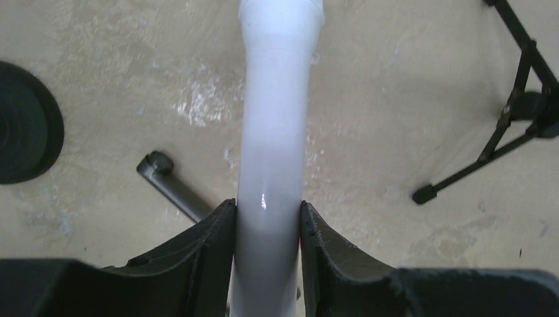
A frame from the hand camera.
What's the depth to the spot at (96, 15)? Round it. Around 24cm.
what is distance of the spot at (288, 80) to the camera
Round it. Around 13cm.
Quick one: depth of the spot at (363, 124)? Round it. Around 26cm.
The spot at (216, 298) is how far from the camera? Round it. Around 10cm.
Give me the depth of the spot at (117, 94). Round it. Around 25cm.
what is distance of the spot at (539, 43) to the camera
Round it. Around 25cm.
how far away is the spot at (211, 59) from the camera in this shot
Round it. Around 25cm.
